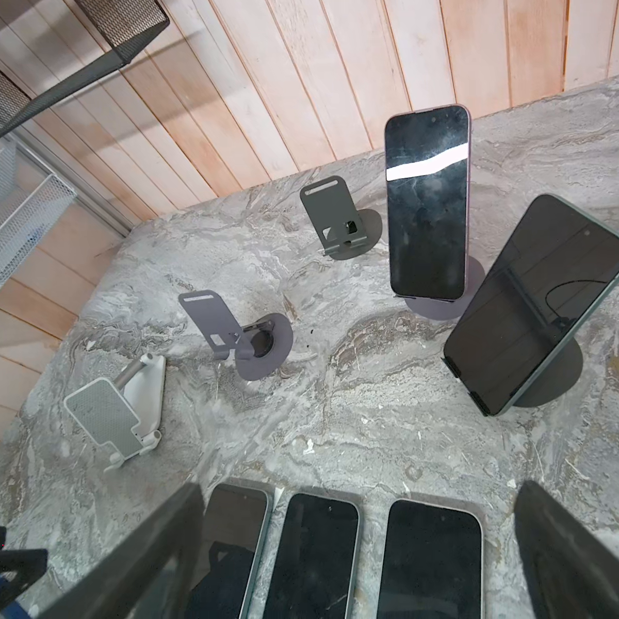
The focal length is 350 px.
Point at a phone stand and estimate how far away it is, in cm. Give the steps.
Pixel: (348, 228)
Edge pixels: (326, 178), (361, 254)
Size in the image = √((361 − 326)² + (254 − 178)²) = 84 px
Physical size ≈ 9.7 cm
Depth = focal length × physical size / size in the image = 350 × 9.7 / 84 = 40.4 cm
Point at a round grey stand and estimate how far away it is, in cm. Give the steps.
Pixel: (562, 372)
Edge pixels: (532, 407), (581, 351)
Size in the image = √((581 − 532)² + (407 − 351)²) = 74 px
Physical size ≈ 6.0 cm
Depth = focal length × physical size / size in the image = 350 × 6.0 / 74 = 28.4 cm
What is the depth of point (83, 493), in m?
0.423
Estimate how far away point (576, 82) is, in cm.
46.3
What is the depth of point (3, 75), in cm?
54.0
